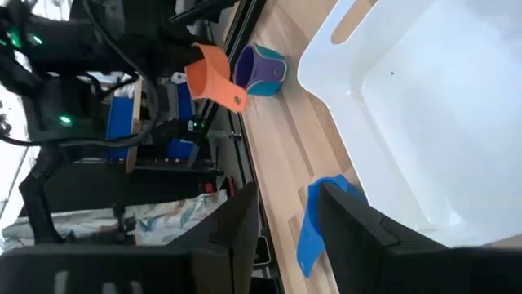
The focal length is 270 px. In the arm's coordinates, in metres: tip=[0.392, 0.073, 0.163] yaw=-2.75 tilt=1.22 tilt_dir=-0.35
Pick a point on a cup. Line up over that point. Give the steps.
Cup: at (262, 66)
Spot straight below the gripper: (492, 211)
Error right in the image: about -0.215 m
Error up in the image: about 0.232 m
Image right, in the arm's axes = (cos(yaw), sin(yaw)) = (cos(-2.75), sin(-2.75)) = (-0.924, -0.382)
Image up, in the arm's axes = (-sin(yaw), cos(yaw)) = (0.382, -0.924)
Move = error right * image right + error up * image up = -0.215 * (-0.924, -0.382) + 0.232 * (0.382, -0.924) = (0.287, -0.132) m
Target = tip + move = (0.392, 0.073) + (0.287, -0.132) = (0.679, -0.059) m
Length of the move = sqrt(0.287^2 + (-0.132)^2) = 0.316 m
Lined up before the move (within 0.02 m)? 0.316 >= 0.02, so no
